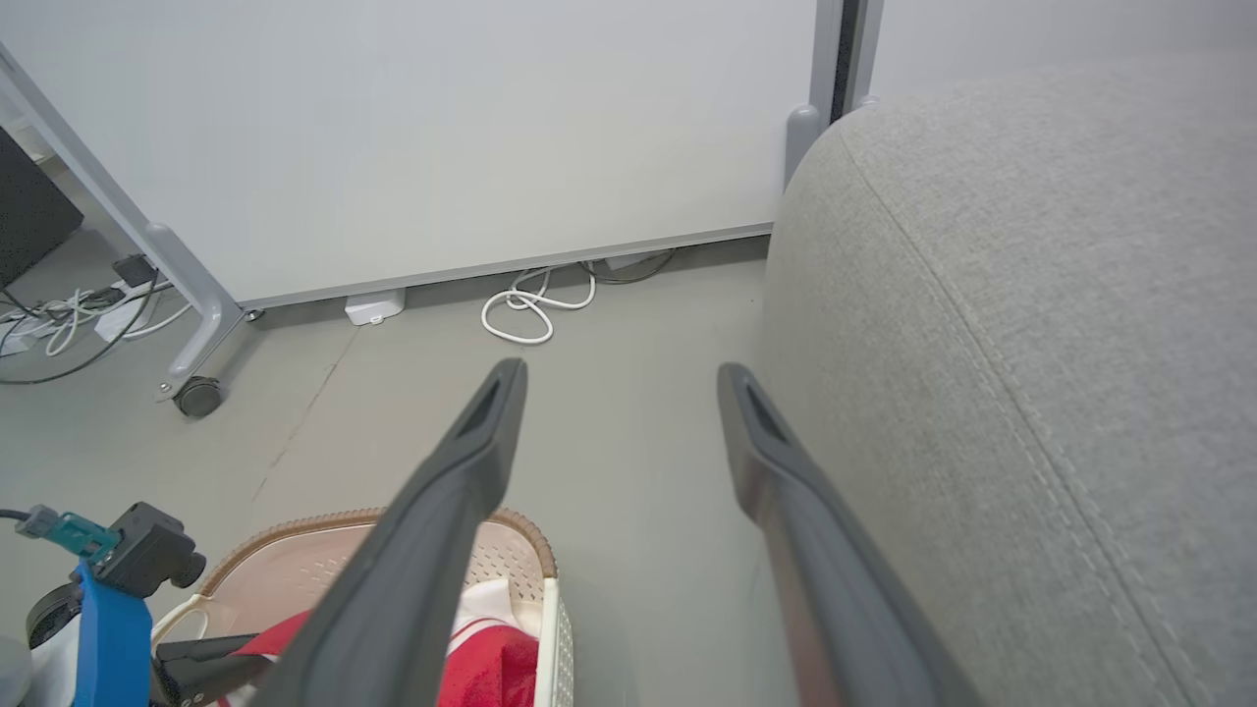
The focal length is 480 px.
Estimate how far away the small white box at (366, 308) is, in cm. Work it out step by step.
Actual size ≈ 9.8 cm
Edges: (346, 312), (403, 303)
Size in the image = √((403 − 346)² + (312 − 303)²) = 58 px
Distance from the camera = focal length × actual size ÷ size in the image = 480 × 9.8 ÷ 58 = 81.1 cm
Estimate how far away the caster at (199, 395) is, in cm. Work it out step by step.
Actual size ≈ 6.8 cm
Edges: (182, 413), (216, 380)
Size in the image = √((216 − 182)² + (413 − 380)²) = 47 px
Distance from the camera = focal length × actual size ÷ size in the image = 480 × 6.8 ÷ 47 = 69.4 cm
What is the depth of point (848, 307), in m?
0.256
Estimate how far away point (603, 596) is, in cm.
45.8
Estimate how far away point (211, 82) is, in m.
0.560
